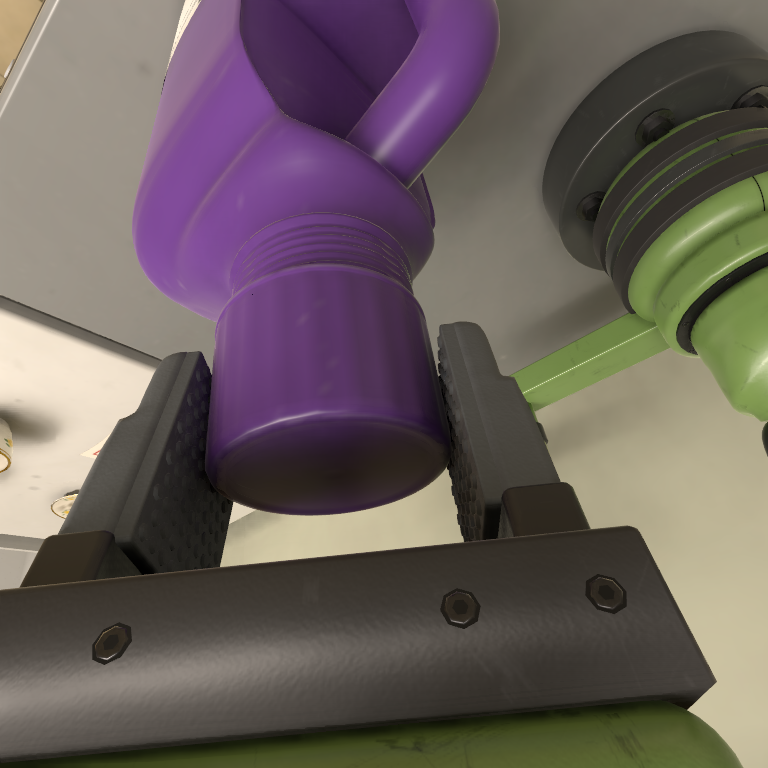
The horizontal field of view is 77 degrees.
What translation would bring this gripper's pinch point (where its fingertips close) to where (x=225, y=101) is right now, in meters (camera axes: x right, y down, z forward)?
(-0.031, -0.083, 0.007)

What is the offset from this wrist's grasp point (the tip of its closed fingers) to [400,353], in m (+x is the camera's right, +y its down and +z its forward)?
(0.018, -0.009, -0.026)

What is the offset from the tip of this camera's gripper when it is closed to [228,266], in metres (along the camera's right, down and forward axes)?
(-0.032, -0.037, 0.011)

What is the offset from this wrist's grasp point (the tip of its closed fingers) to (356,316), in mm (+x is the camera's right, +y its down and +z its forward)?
(8, -17, -26)

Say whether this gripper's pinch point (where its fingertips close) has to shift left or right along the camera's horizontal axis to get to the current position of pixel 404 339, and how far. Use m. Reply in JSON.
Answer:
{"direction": "right", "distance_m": 0.019}

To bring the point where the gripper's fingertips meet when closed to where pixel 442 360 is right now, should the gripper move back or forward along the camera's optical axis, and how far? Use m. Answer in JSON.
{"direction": "back", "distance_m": 0.018}

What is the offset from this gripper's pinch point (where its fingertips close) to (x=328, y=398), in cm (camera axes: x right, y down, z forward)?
(0.3, 0.0, -3.9)

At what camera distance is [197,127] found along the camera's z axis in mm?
145

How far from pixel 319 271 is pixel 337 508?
0.208 ft

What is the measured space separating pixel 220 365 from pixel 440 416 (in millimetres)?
51

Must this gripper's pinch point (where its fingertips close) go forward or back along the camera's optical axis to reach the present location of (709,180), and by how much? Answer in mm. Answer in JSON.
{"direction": "forward", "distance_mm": 157}

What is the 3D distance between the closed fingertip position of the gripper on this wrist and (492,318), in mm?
449

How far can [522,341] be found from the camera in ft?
1.954

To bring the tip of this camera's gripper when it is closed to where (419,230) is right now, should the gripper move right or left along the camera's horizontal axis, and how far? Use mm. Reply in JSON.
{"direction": "right", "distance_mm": 25}

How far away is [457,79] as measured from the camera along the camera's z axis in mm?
130

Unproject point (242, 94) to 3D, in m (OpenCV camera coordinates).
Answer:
(-0.039, -0.081, 0.135)

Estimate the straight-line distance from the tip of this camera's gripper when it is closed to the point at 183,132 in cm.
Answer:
9.5

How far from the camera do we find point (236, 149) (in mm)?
139

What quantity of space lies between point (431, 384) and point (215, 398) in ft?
0.157

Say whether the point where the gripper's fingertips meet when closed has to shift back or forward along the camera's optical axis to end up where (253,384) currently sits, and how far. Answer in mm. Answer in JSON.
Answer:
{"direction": "back", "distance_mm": 34}
